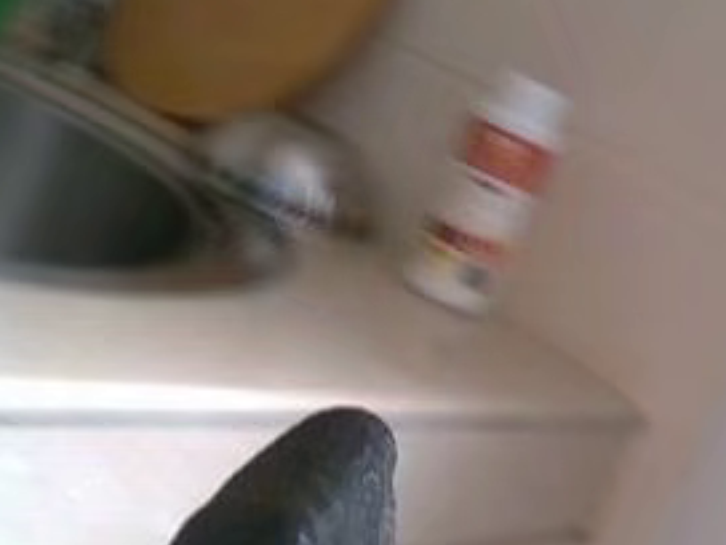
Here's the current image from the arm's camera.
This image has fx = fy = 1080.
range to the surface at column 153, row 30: 33.4 inches.
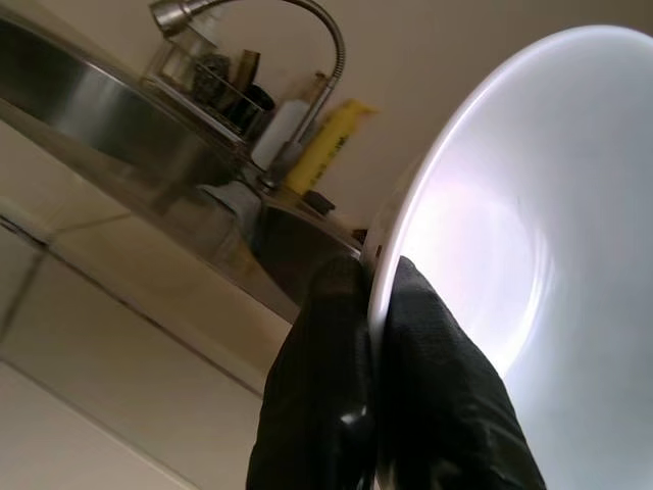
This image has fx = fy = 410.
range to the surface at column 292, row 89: 29.5 inches.
